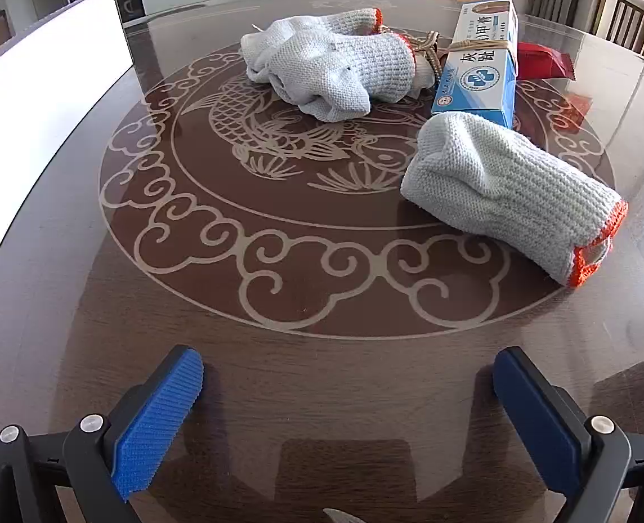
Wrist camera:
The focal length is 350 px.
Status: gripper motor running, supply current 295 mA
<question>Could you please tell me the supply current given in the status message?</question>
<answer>The supply current is 295 mA.</answer>
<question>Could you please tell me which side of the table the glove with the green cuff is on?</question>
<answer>No glove here has a green cuff; the cuff edges that show are orange-red.</answer>
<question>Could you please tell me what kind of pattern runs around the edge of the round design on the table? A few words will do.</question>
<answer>Pale swirling scrolls</answer>
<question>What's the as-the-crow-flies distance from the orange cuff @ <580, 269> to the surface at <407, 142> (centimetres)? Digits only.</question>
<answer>11.8</answer>
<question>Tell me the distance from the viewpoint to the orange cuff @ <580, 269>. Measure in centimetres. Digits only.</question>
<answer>10.8</answer>
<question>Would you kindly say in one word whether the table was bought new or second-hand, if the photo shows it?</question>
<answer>Unknown</answer>
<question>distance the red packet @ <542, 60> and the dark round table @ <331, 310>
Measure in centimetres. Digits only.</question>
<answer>23.1</answer>
